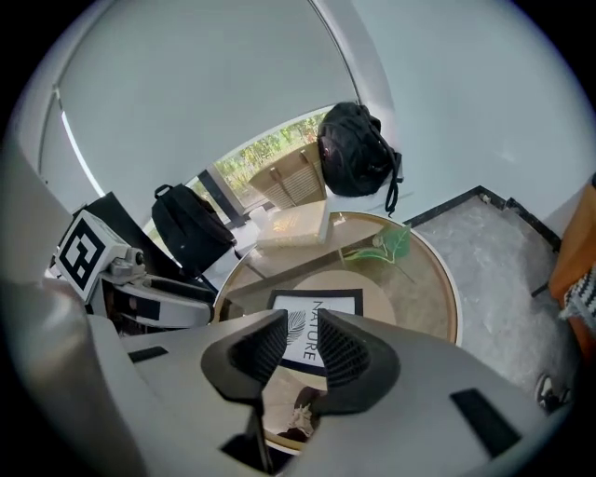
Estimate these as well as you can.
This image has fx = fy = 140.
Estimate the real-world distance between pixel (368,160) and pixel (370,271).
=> 404 millimeters
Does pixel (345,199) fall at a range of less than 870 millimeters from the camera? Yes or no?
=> yes
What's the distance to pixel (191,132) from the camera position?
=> 500 millimeters
